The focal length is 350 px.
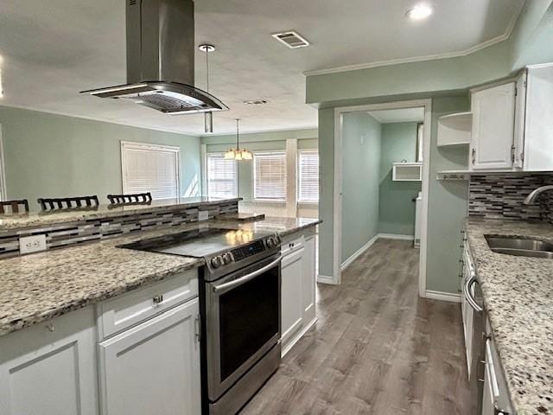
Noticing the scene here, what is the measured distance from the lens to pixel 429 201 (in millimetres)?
3711

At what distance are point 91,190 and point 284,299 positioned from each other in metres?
5.28

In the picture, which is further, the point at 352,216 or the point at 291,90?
the point at 352,216

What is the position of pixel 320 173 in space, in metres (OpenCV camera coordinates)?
(0.53, -0.41, 4.21)

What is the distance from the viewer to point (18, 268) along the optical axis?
4.97 feet

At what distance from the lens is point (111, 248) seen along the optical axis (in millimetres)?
1921

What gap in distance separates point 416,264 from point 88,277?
186 inches

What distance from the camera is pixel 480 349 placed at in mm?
1485

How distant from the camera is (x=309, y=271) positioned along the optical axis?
3020 millimetres

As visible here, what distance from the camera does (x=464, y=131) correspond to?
3.36m

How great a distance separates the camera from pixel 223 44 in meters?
2.91

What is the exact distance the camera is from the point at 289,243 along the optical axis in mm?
2631

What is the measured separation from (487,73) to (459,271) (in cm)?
194

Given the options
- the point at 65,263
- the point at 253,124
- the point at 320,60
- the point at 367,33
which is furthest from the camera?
the point at 253,124

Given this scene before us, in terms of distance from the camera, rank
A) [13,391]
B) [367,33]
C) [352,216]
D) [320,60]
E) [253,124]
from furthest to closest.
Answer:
[253,124], [352,216], [320,60], [367,33], [13,391]

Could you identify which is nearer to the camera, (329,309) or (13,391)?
(13,391)

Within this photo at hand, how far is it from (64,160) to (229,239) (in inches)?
202

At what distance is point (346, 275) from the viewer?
468cm

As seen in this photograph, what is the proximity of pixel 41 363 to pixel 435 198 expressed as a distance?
3.59m

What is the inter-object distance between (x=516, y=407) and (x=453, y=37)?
2908 mm

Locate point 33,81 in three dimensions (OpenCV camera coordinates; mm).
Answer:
(-2754, -1423, 3947)

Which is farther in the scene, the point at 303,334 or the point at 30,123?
the point at 30,123

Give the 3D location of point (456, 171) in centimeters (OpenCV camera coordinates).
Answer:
(177, -35, 342)
